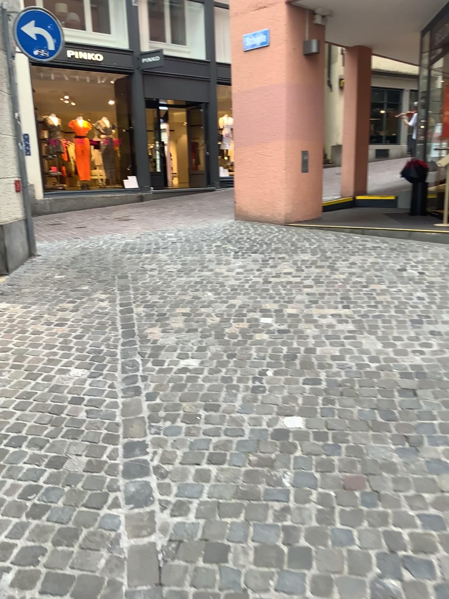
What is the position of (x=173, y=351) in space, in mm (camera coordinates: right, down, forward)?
(-342, 393, 3369)

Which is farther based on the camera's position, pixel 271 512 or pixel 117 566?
pixel 271 512

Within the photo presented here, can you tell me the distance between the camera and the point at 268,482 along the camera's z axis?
210 centimetres

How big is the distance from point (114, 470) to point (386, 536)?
116 centimetres

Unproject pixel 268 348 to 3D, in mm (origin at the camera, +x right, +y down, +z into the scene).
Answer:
(304, 373, 3326)

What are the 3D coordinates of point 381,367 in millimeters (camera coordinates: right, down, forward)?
(947, 447, 2986)

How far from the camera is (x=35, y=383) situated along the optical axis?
9.66ft

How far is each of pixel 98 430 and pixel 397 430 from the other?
4.82ft

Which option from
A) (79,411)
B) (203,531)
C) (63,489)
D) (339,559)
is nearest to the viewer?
(339,559)

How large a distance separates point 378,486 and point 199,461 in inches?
30.9

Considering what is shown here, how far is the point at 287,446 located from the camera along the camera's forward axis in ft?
7.59

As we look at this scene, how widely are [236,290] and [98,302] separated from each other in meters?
1.22

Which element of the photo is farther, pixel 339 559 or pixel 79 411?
pixel 79 411

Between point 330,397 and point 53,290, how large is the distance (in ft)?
9.65

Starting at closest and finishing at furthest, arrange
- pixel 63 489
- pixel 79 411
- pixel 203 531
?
pixel 203 531, pixel 63 489, pixel 79 411

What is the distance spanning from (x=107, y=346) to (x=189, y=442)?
50.9 inches

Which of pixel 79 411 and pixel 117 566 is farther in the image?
pixel 79 411

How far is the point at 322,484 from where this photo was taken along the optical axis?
2.06 meters

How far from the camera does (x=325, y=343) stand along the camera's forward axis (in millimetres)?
3344

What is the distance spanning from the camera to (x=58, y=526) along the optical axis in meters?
1.90

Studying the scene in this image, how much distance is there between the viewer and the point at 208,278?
4832 mm

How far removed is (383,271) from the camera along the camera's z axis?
188 inches

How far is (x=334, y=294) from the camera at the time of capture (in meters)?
4.22
